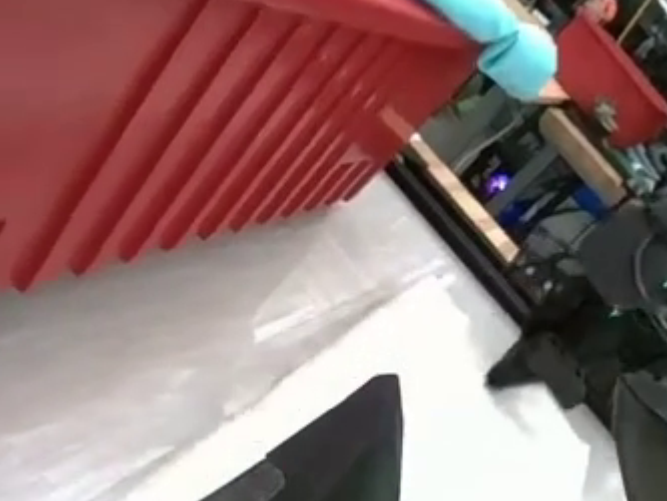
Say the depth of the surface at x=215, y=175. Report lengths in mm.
398 mm

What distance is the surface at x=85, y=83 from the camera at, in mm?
250 mm

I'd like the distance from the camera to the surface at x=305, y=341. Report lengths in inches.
18.8 in

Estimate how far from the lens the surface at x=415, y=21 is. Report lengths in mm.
354 mm

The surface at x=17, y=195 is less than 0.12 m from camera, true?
no

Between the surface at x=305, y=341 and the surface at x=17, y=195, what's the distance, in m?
0.239 m

